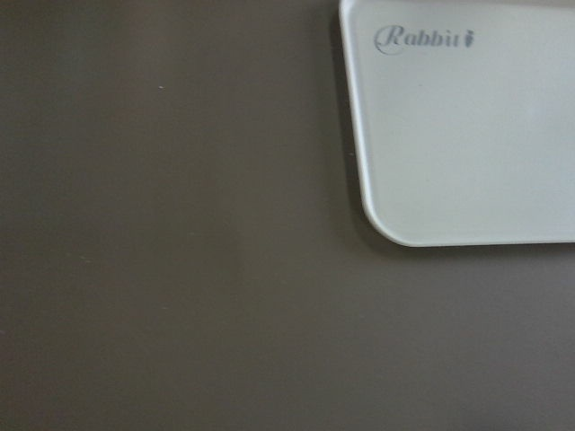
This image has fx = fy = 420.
<question>how far apart the spot at pixel (x=490, y=78) and the spot at pixel (x=107, y=225)
1. 31.9 centimetres 2. 69.2 centimetres 3. 6.8 centimetres 4. 14.7 centimetres</question>
<answer>1. 31.9 centimetres</answer>
<question>How long would a straight line from the spot at pixel (x=109, y=383) to the spot at pixel (x=434, y=179) be?
1. 26.5 centimetres 2. 43.1 centimetres</question>
<answer>1. 26.5 centimetres</answer>
<question>How far back from the lens is the spot at pixel (x=107, y=225)?
1. 9.7 centimetres 2. 28.4 centimetres 3. 48.7 centimetres 4. 16.6 centimetres</question>
<answer>2. 28.4 centimetres</answer>
<question>Is it the case that the spot at pixel (x=494, y=109) lies farther from the camera than the spot at pixel (x=109, y=383)?
1. Yes 2. No</question>
<answer>1. Yes</answer>
<question>Need the farther of the spot at pixel (x=490, y=78) and the spot at pixel (x=193, y=366) from the camera.
1. the spot at pixel (x=193, y=366) 2. the spot at pixel (x=490, y=78)</question>
<answer>2. the spot at pixel (x=490, y=78)</answer>
<question>Let me know the depth of the spot at pixel (x=405, y=313).
1. 29.1 centimetres 2. 44.0 centimetres</question>
<answer>1. 29.1 centimetres</answer>
<question>How far into the scene is the spot at pixel (x=434, y=179), counting from the camera?
1. 31.6 centimetres 2. 50.2 centimetres</question>
<answer>1. 31.6 centimetres</answer>
